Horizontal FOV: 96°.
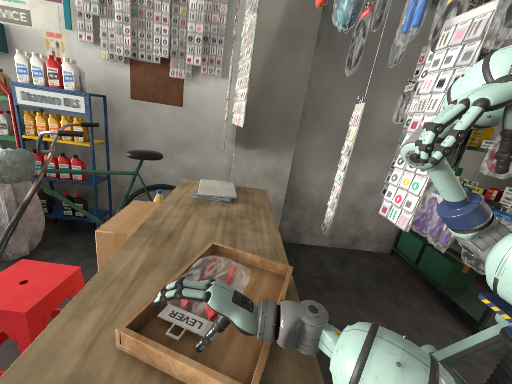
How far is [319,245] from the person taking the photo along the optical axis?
2607 millimetres

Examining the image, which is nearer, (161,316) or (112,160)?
(161,316)

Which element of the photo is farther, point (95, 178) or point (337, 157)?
point (337, 157)

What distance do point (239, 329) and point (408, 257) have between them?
2634 millimetres

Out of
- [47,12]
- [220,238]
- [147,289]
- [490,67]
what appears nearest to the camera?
[490,67]

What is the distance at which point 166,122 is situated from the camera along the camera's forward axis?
2.106 m

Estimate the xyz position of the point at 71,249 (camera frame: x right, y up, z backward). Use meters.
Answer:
(-1.540, -0.480, -1.924)

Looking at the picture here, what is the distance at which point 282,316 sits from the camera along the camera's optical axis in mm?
364

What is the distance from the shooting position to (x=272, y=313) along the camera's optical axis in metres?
0.366

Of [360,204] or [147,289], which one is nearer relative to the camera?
[147,289]

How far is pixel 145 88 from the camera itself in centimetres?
200.1

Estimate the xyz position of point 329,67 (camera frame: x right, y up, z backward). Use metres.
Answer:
(0.647, 1.095, -2.027)

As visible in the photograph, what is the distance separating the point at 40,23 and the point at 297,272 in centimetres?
293.6

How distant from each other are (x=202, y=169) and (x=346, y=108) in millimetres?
1481

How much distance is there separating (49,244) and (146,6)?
6.843 ft

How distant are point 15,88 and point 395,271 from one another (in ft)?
11.749

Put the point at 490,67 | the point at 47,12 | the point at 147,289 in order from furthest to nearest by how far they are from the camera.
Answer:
1. the point at 47,12
2. the point at 147,289
3. the point at 490,67

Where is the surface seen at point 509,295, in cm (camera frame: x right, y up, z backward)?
(60.7, -24.8, -55.2)

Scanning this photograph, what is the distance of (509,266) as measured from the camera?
21.66 inches

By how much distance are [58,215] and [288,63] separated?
7.793ft

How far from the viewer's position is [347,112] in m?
2.157

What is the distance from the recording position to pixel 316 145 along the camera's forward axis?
7.355 ft

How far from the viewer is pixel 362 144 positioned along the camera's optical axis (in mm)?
2261
